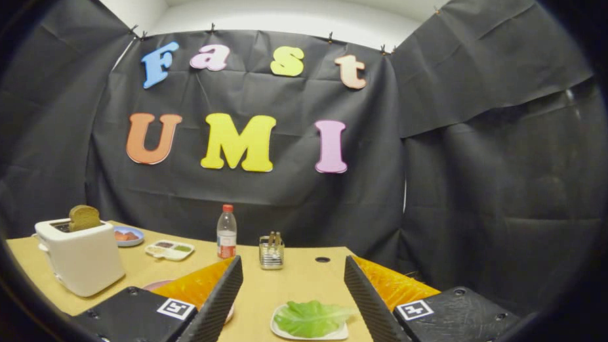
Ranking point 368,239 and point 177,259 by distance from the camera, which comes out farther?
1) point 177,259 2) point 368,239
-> 2
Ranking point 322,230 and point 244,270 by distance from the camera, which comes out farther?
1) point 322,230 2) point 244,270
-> 1
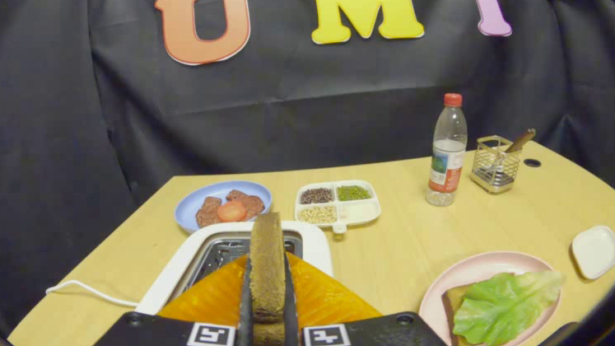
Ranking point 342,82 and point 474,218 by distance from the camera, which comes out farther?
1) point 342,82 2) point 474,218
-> 1
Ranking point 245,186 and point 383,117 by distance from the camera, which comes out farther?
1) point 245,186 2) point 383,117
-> 2
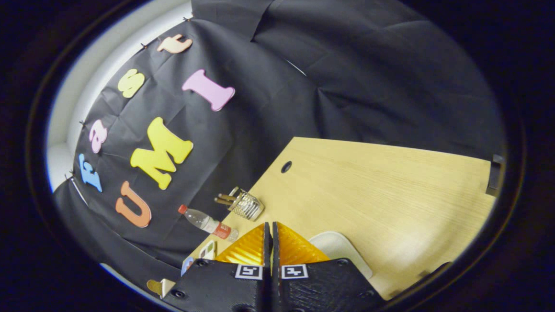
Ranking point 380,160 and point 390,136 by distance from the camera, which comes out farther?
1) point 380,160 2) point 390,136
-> 2
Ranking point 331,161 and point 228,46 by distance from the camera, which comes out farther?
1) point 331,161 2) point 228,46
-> 2
